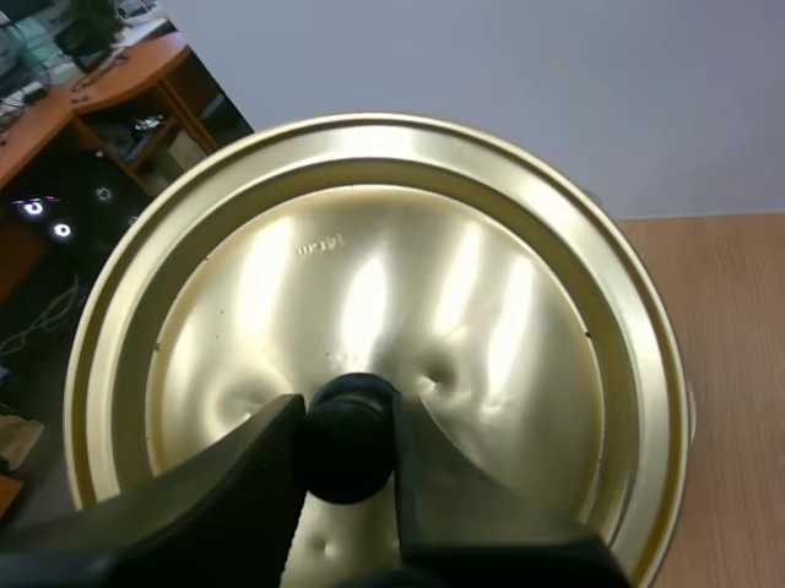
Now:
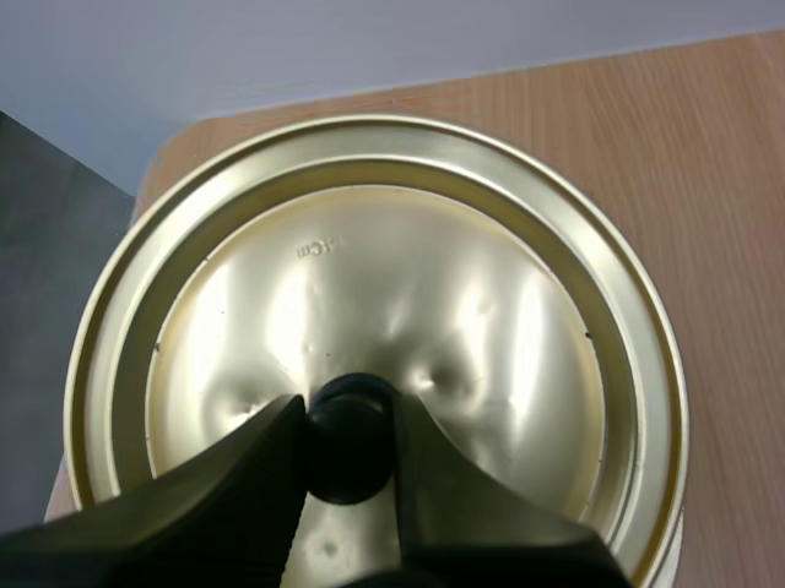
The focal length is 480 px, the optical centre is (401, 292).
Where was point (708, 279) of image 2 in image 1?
[744, 346]
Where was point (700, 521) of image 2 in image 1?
[725, 474]
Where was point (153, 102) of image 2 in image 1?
hidden
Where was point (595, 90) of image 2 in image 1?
[683, 233]
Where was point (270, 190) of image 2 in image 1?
moved
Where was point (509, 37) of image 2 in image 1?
[630, 199]
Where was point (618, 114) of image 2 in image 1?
[696, 249]
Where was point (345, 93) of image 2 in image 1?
hidden
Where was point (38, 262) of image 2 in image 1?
hidden
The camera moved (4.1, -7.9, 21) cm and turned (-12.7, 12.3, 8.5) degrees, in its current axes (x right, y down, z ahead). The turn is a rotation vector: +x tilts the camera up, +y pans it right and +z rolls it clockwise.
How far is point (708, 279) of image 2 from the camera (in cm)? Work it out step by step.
In image 1: (744, 346)
Lens distortion: small
Corrected for the turn = (744, 346) rotated by (12.7, -12.3, -8.5) degrees = (606, 200)
Disparity in x = 606 - 708 = -102 px
Pixels from centre = 606 - 401 = 205 px
Depth = (focal length · move right - pixels from centre · move ahead) / disparity = (480 · 4.1 - 205 · 21) / (-102) = (1968 - 4305) / (-102) = -2337 / (-102) = 22.9 cm
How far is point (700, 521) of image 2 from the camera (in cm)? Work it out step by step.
In image 1: (725, 474)
Lens distortion: small
Corrected for the turn = (725, 474) rotated by (12.7, -12.3, -8.5) degrees = (594, 313)
Disparity in y = 313 - 521 = -208 px
Pixels from centre = 313 - 292 = 21 px
Depth = (focal length · move down - pixels from centre · move ahead) / disparity = (480 · (-7.9) - 21 · 21) / (-208) = (-3792 - 441) / (-208) = -4233 / (-208) = 20.4 cm
